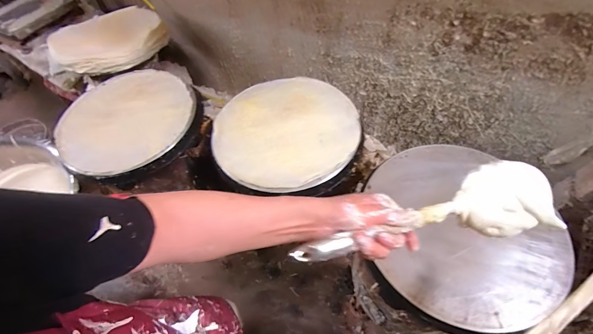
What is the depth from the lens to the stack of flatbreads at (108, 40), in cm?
101.3
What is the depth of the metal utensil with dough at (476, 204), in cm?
36.6
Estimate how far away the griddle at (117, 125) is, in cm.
84.2
